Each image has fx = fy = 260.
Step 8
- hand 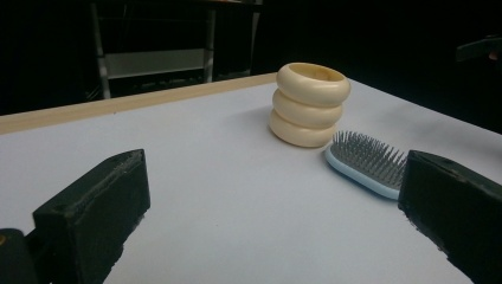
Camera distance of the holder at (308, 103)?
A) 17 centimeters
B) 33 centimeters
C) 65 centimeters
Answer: B)
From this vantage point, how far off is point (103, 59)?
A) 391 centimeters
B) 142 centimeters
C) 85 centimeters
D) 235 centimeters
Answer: B)
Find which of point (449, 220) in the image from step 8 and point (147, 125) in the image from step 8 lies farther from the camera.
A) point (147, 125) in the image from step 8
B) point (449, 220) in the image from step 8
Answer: A)
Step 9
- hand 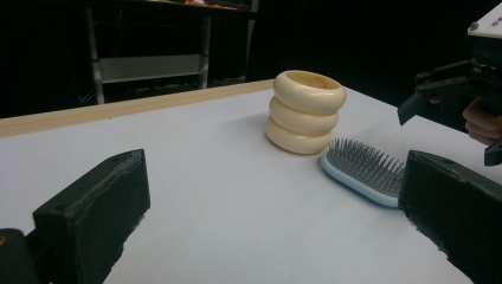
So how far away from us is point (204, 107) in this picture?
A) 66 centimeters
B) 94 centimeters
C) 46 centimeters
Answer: C)
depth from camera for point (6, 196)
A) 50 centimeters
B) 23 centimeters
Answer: B)
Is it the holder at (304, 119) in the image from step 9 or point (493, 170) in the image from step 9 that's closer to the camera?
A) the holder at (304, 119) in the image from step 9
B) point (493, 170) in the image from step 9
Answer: A)
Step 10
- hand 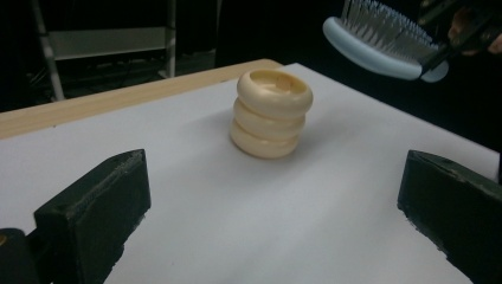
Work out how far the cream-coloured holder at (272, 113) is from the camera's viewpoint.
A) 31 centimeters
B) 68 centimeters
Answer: A)
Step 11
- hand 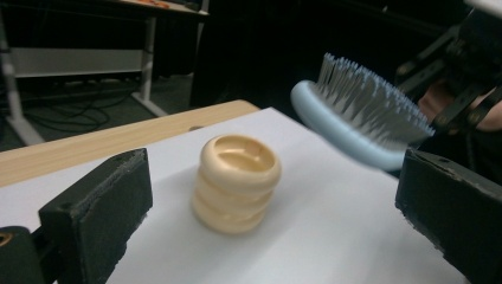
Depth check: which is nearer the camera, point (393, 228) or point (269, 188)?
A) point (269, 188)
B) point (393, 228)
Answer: A)
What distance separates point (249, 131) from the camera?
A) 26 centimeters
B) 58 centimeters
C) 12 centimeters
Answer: B)
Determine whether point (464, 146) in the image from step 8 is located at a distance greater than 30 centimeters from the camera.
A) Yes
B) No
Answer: A)
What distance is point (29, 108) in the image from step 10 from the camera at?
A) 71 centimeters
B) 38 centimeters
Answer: B)
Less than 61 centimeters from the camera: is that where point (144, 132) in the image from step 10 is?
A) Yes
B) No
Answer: A)
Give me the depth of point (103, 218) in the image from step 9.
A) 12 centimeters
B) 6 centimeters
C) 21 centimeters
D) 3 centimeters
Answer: B)
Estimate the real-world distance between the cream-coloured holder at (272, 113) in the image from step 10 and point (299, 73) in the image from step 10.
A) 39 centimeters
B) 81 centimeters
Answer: A)
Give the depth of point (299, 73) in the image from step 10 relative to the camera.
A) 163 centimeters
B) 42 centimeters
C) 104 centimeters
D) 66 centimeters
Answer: D)
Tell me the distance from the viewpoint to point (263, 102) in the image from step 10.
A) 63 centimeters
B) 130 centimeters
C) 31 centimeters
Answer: C)
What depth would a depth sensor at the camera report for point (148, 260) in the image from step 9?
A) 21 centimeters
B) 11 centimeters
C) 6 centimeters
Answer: A)
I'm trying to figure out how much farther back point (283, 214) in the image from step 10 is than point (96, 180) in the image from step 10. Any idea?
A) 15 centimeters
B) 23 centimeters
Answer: B)
